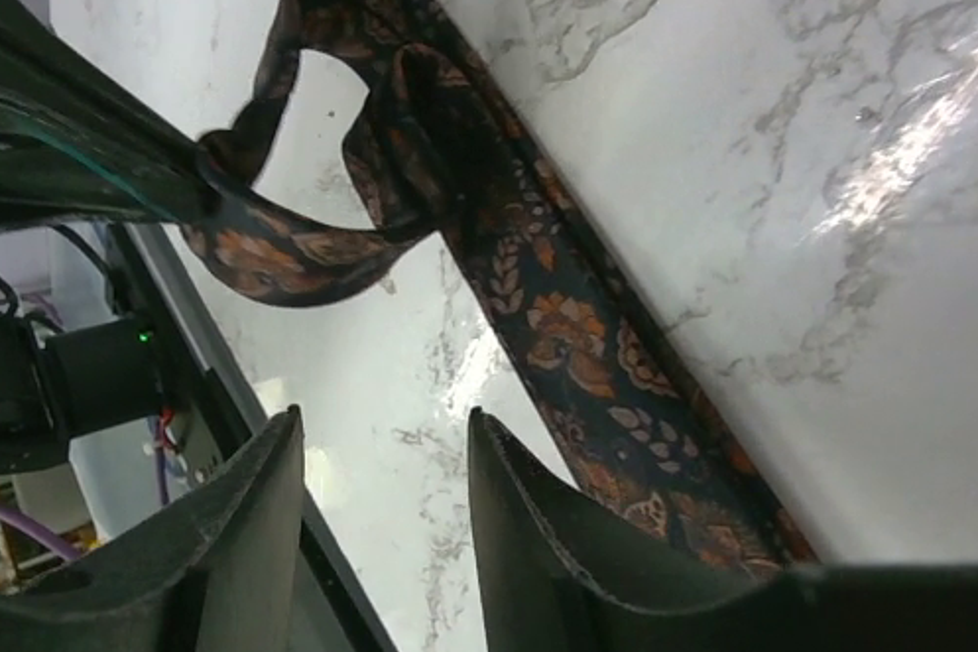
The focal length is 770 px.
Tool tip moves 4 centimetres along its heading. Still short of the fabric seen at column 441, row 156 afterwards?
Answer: yep
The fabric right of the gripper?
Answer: yep
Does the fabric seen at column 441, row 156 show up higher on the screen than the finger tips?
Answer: yep
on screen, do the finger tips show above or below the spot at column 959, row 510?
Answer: above
